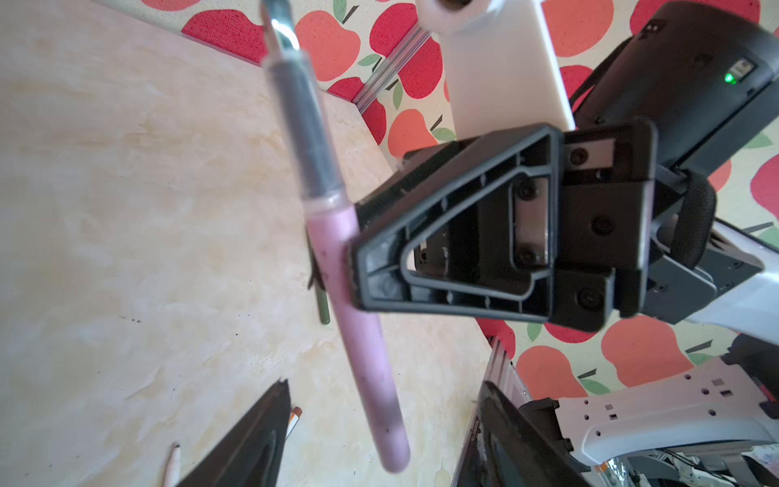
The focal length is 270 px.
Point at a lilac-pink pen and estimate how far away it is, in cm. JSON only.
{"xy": [328, 208], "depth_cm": 6.0}
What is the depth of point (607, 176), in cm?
9.7
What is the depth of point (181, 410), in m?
0.212
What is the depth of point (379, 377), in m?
0.073
